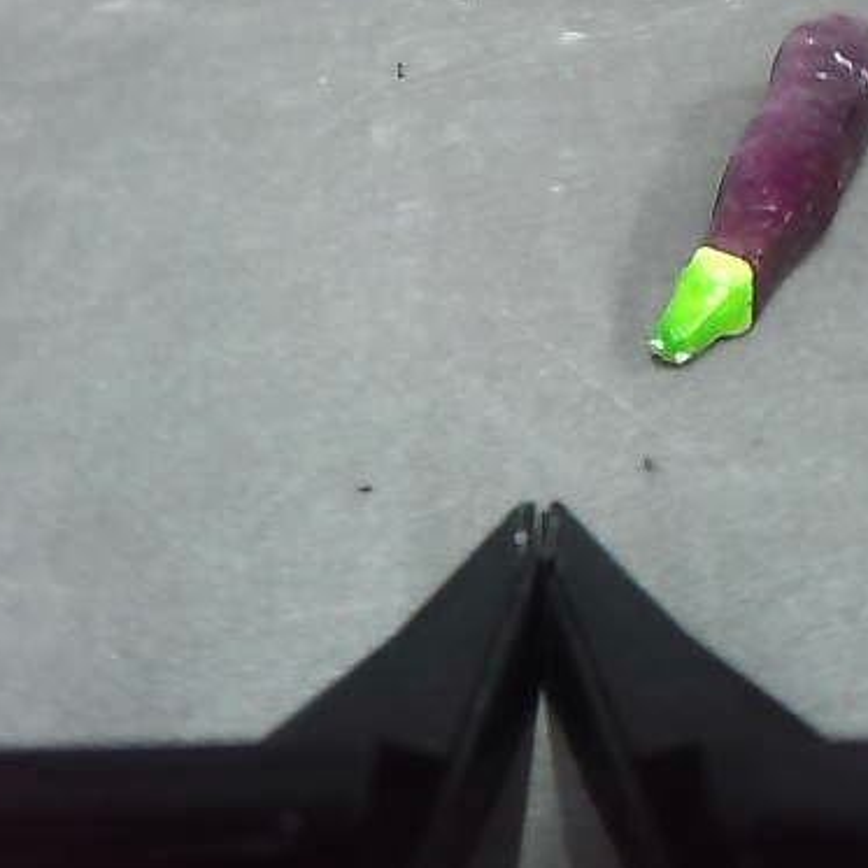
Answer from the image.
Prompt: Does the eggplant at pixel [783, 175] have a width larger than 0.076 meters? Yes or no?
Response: No

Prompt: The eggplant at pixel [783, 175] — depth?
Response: The eggplant at pixel [783, 175] sits about 31.3 centimeters away.

